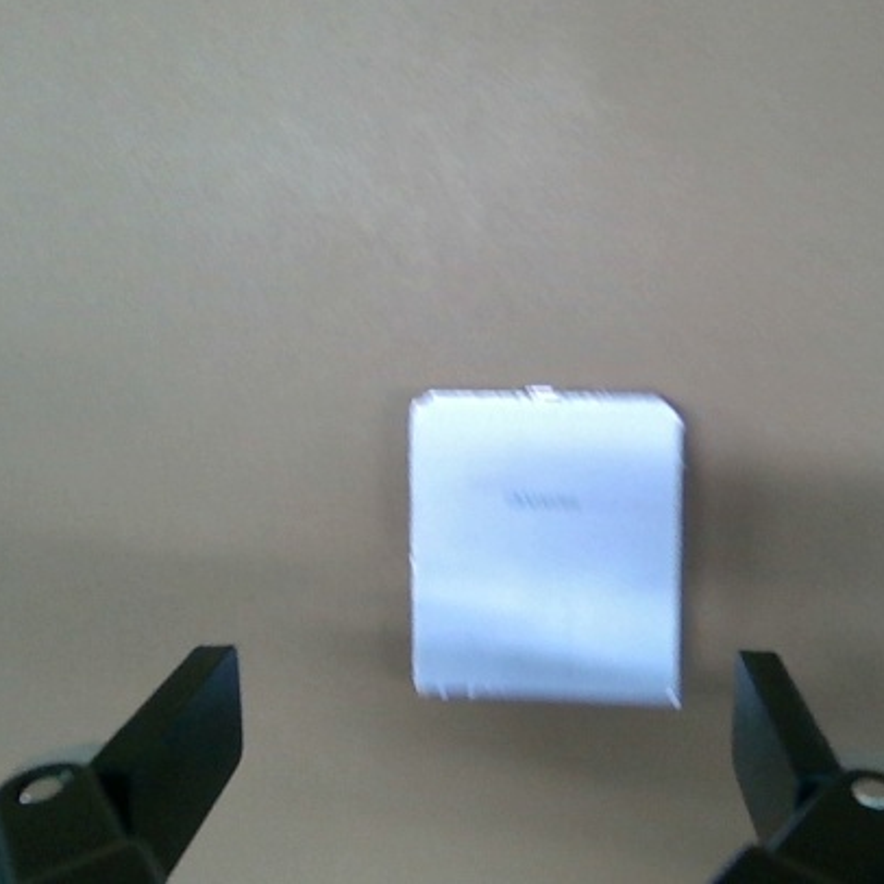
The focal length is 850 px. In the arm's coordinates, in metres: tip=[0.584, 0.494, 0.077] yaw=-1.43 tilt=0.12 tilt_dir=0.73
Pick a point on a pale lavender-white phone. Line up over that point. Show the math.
Pale lavender-white phone: pixel (547, 547)
Going straight down, the gripper lands at: (526, 574)
Offset right in the image ≈ 0.006 m
Offset up in the image ≈ 0.007 m
Image right, in the arm's axes = (cos(yaw), sin(yaw)) = (cos(-1.43), sin(-1.43)) = (0.140, -0.990)
Image up, in the arm's axes = (-sin(yaw), cos(yaw)) = (0.990, 0.140)
Move = offset right · image right + offset up · image up = 0.006 · (0.140, -0.990) + 0.007 · (0.990, 0.140) = (0.008, -0.005) m
Goal = tip + move = (0.584, 0.494) + (0.008, -0.005) = (0.592, 0.489) m
Distance to move = √(0.008² + (-0.005)²) = 0.009 m
Lined up before moving (within 0.02 m)? 0.009 < 0.02, so yes
